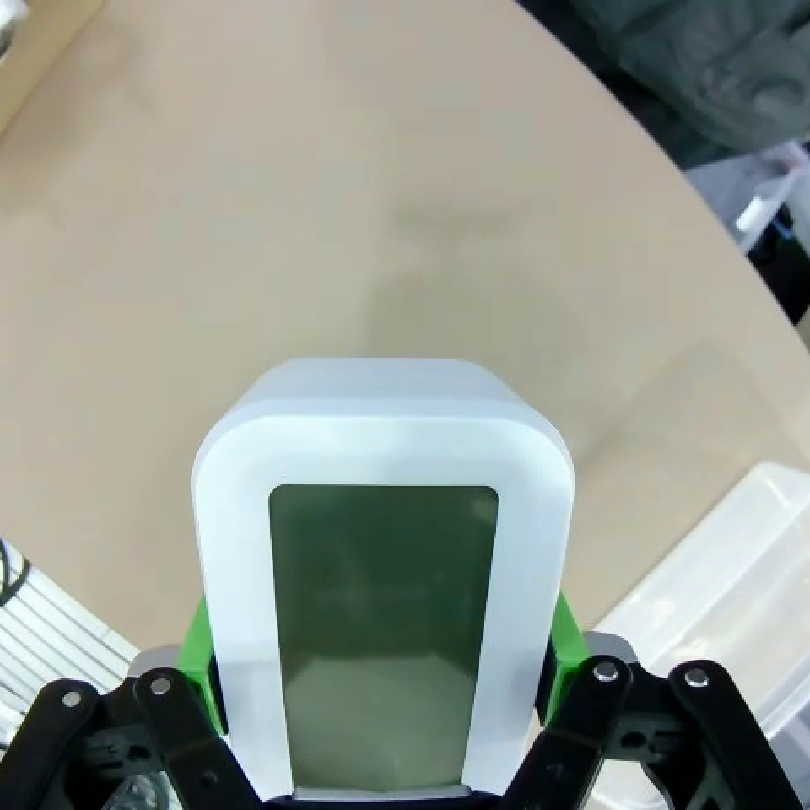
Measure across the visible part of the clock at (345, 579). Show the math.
Physical span: about 6.3 cm
Endpoints: (203, 579), (559, 579)
Span in the image = 559 - 203 = 356 px
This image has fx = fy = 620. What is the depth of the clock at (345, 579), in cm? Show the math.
Depth = focal length * physical span / span in the image = 620 * 6.3 / 356 = 11.0 cm
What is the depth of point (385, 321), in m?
0.431
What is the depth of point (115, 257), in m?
0.411
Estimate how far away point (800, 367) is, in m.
0.451
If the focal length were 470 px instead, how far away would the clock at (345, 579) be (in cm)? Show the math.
Depth = focal length * physical span / span in the image = 470 * 6.3 / 356 = 8.3 cm
